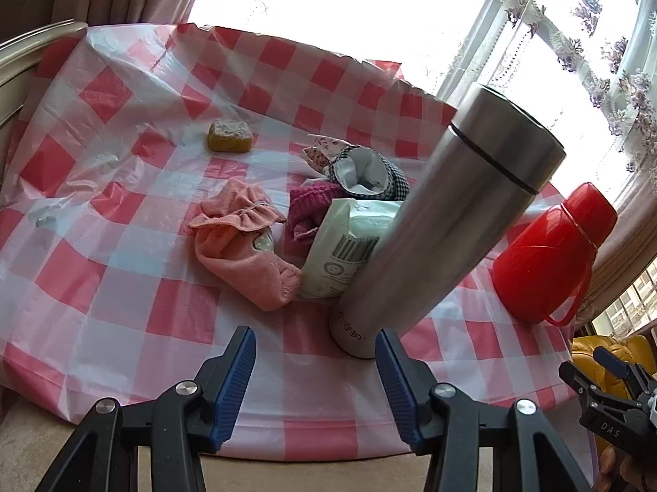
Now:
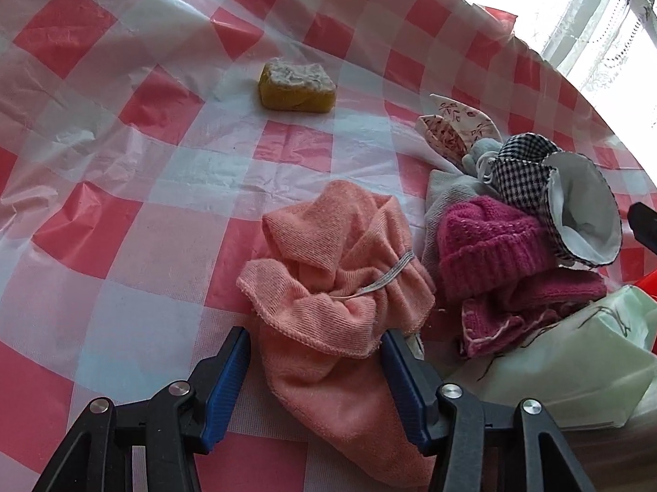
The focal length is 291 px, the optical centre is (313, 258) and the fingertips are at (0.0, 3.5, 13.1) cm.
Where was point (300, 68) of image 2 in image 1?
[232, 125]
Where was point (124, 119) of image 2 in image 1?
[133, 152]
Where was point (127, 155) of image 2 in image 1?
[136, 172]
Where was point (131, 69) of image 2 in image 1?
[138, 123]
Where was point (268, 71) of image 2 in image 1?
[213, 128]
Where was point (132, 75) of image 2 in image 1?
[138, 127]
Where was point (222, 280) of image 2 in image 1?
[186, 225]
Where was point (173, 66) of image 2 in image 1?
[159, 124]
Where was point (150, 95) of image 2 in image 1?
[147, 140]
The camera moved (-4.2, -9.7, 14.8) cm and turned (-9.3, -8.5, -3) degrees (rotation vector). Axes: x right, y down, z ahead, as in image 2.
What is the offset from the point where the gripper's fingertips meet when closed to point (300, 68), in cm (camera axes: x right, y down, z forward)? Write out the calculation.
In image 1: (232, 125)
Lens distortion: too large to triangulate
Depth ≈ 22.6 cm
Right of the camera ≈ -1.2 cm
Down from the camera ≈ -17.6 cm
Offset = (right, down, depth) − fingertips = (-1.2, -17.6, 22.6) − (0.0, 3.5, 13.1) = (-1.2, -21.1, 9.5) cm
Between the fingers? no
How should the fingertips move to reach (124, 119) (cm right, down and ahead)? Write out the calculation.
In image 1: (133, 152)
Lens distortion: too large to triangulate
Depth ≈ 15.6 cm
Right of the camera ≈ -13.4 cm
Down from the camera ≈ -9.9 cm
Offset = (right, down, depth) − fingertips = (-13.4, -9.9, 15.6) − (0.0, 3.5, 13.1) = (-13.4, -13.4, 2.5) cm
Between the fingers? no
